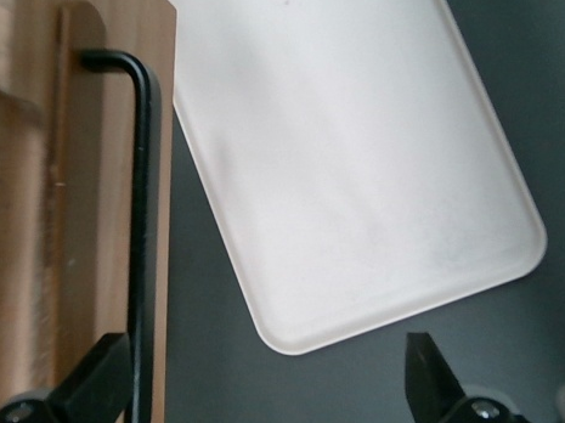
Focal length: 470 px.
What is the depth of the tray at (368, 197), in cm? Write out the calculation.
True span ≈ 27.3 cm
Edges: (203, 183), (472, 66)
Span in the image = sqrt((472 - 203)^2 + (183 - 66)^2) = 293 px
Distance = focal length * true span / span in the image = 470 * 27.3 / 293 = 43.8 cm
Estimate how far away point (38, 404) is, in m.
0.10
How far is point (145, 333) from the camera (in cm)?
16.4
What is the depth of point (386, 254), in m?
0.43
